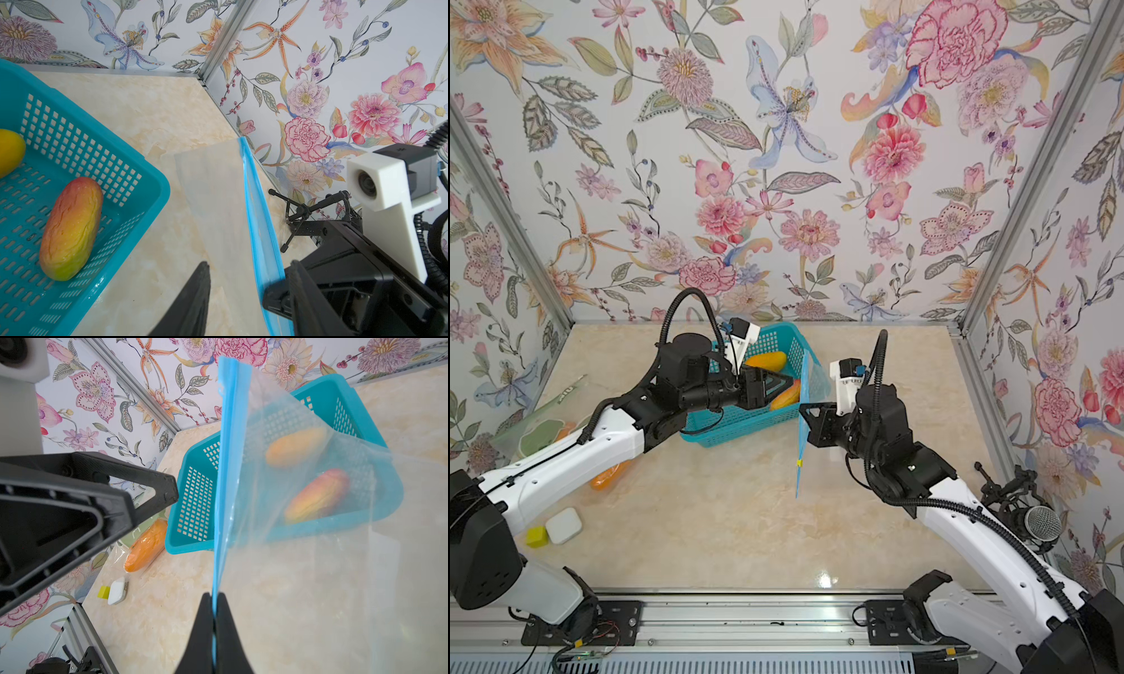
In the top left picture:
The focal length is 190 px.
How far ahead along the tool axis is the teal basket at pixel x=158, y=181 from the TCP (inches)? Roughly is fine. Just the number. 7
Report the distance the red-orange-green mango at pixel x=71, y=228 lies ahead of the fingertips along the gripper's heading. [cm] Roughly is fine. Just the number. 11
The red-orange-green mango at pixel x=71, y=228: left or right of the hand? left
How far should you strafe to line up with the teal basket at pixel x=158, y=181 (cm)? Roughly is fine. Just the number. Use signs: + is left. 13
